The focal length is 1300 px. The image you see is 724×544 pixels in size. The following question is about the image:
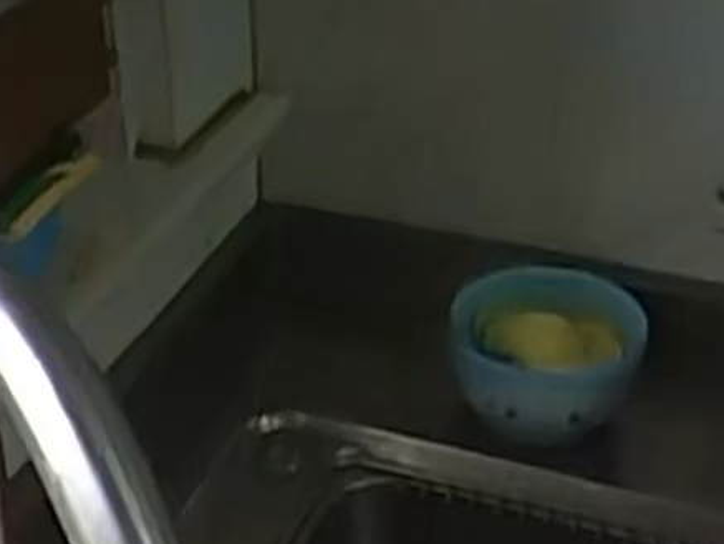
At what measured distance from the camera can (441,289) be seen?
0.842 m

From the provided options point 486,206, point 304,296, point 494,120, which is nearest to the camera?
point 304,296

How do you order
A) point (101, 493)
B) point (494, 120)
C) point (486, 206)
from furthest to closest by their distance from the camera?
1. point (486, 206)
2. point (494, 120)
3. point (101, 493)

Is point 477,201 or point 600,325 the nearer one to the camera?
point 600,325

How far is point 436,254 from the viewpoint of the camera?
870 mm

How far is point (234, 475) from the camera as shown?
759 millimetres

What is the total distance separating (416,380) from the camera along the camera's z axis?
0.864 m

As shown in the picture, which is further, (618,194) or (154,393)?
(618,194)

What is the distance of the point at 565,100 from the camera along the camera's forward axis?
0.931m

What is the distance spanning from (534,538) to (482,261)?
0.181m

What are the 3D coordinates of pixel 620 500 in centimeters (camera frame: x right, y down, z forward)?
(14.7, 13.1, 76.4)

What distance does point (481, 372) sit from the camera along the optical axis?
30.47 inches

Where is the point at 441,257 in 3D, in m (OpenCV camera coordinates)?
(0.051, -0.009, 0.866)

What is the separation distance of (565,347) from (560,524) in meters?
0.115

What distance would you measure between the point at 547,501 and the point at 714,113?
276mm

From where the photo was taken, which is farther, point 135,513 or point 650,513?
point 650,513

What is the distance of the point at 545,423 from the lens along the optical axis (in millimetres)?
781

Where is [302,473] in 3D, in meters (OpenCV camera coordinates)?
(-0.036, 0.123, 0.794)

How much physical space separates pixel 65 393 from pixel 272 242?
0.522 m

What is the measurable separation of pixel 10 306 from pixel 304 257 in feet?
1.692

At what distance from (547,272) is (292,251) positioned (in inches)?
6.26

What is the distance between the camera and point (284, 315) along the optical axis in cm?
83.0

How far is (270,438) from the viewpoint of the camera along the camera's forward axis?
82.8 cm
